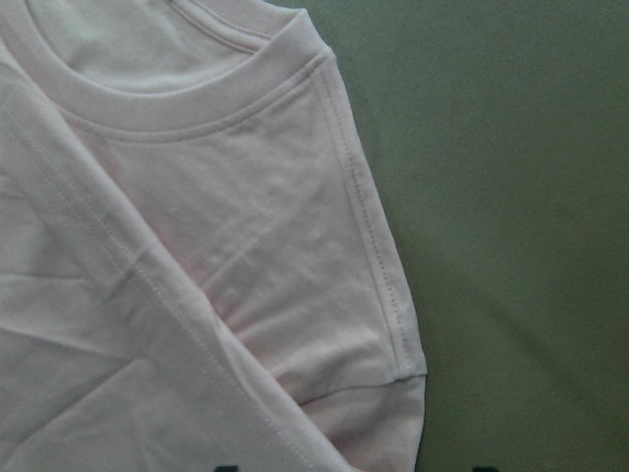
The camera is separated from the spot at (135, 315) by 18.3 cm.
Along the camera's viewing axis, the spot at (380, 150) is 18.5 cm out.
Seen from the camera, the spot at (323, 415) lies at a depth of 17.8 cm.
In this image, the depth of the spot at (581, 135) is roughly 17.9 cm.
